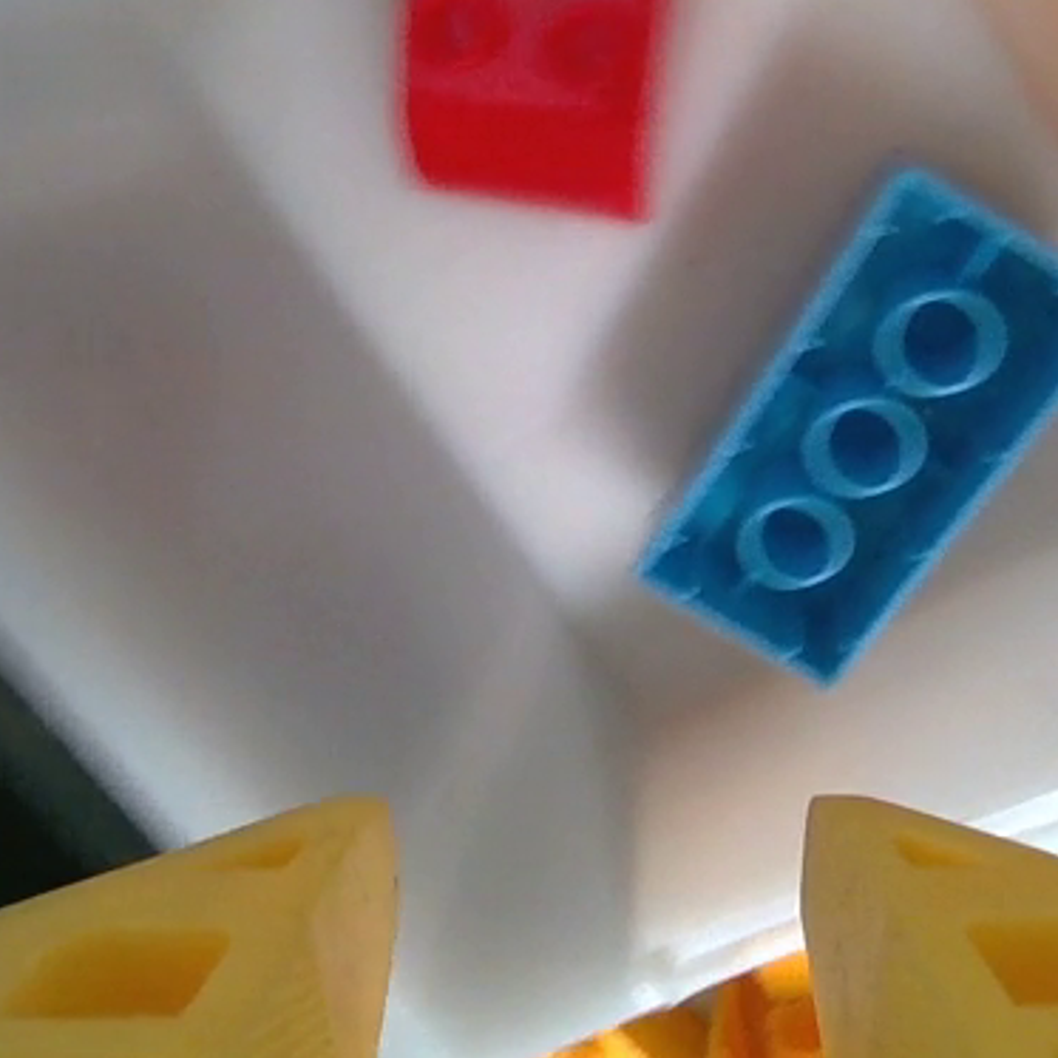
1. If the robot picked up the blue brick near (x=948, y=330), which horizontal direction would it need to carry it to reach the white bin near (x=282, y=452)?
left
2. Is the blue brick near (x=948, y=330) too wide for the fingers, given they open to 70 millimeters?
no
